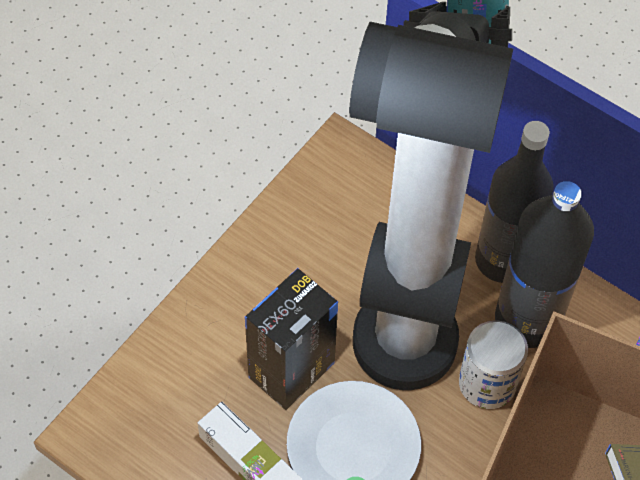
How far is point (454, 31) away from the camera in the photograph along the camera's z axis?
154.0 centimetres

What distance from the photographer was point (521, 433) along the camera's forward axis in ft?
5.859

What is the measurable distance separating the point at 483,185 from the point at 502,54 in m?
0.862

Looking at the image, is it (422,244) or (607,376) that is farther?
(607,376)

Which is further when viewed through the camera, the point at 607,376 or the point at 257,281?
the point at 257,281

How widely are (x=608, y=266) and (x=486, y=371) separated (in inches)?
19.52

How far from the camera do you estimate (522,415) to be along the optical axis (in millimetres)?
1798

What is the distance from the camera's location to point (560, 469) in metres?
1.763

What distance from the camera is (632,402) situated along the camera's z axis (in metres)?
1.773

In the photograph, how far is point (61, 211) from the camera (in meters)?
2.770

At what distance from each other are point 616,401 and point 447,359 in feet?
0.715

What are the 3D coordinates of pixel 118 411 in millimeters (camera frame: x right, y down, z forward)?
(-254, 216, 1795)

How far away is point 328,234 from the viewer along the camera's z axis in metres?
1.929

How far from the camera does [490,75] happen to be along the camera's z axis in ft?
4.337

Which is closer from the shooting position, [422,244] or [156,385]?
[422,244]

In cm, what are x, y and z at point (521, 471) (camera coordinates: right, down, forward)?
(24.9, 28.6, 176.0)

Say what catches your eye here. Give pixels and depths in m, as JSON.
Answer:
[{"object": "can", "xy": [492, 364], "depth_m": 1.715}, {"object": "bottle", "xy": [545, 262], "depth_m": 1.657}]

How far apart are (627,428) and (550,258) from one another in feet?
0.938
